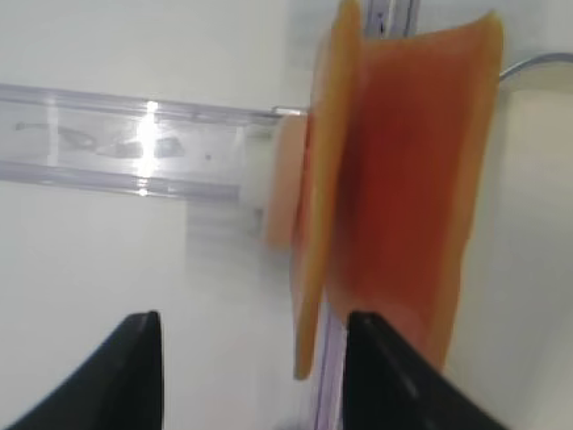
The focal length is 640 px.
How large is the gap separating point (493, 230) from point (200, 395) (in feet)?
0.41

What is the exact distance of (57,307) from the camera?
0.24 meters

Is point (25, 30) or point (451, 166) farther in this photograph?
point (25, 30)

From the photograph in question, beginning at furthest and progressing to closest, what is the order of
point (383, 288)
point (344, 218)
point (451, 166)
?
1. point (344, 218)
2. point (383, 288)
3. point (451, 166)

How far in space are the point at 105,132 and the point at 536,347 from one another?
0.18 m

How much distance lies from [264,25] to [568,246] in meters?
0.13

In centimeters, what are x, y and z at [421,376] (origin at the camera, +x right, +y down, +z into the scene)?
(1.9, 2.3, 9.4)

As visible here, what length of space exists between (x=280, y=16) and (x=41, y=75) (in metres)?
0.09

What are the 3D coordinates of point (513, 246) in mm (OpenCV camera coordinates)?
(82, 11, 240)

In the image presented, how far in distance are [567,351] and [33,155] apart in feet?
0.69

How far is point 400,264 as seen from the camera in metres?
0.17

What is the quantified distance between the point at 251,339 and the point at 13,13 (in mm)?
146

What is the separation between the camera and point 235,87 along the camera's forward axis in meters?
0.23

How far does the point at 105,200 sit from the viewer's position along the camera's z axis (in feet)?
0.77

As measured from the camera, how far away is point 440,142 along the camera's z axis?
15.3 cm

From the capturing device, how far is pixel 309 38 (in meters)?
0.22

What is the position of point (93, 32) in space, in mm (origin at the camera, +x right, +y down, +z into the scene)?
(-68, -64, 222)

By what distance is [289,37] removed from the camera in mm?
222

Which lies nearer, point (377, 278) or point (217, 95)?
point (377, 278)

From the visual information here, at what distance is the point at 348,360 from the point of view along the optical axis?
11.4cm

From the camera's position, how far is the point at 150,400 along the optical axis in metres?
0.11

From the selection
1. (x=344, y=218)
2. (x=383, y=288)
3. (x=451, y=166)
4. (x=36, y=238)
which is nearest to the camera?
(x=451, y=166)

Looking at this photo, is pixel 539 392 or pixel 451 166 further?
pixel 539 392
